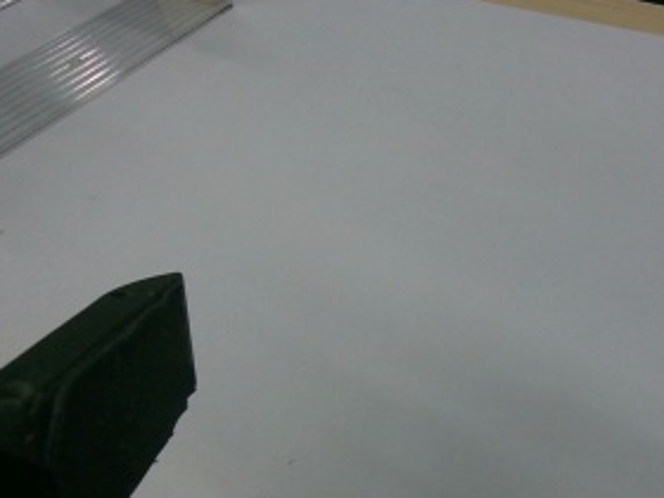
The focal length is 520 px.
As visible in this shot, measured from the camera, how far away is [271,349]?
0.228 meters

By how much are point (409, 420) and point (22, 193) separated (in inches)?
10.26

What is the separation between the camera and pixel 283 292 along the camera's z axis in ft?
0.810

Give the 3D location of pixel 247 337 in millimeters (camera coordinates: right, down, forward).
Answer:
(-36, 40, 234)

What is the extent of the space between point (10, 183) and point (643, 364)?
353mm

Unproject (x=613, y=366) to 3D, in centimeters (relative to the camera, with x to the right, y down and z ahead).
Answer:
(11.5, 4.8, 19.7)

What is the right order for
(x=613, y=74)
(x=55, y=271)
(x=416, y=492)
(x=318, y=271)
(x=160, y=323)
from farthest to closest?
(x=613, y=74), (x=55, y=271), (x=318, y=271), (x=416, y=492), (x=160, y=323)

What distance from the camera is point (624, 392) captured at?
0.190m

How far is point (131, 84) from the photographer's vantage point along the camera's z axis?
38.2cm

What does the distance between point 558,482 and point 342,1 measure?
0.387m

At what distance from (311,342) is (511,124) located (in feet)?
0.588

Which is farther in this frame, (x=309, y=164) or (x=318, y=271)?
(x=309, y=164)

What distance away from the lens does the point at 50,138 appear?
0.352 meters

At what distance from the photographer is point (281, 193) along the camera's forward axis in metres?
0.290

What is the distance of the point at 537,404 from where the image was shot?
0.193 meters

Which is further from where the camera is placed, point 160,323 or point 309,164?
point 309,164

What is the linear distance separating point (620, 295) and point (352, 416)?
130 millimetres

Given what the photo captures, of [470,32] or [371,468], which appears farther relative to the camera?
[470,32]

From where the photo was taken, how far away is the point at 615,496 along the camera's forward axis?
6.61 inches

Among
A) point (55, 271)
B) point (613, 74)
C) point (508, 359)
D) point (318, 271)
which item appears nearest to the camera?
point (508, 359)

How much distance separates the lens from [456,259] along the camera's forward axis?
0.243m

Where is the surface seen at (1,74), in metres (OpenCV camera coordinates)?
(-0.241, -0.128, 0.411)
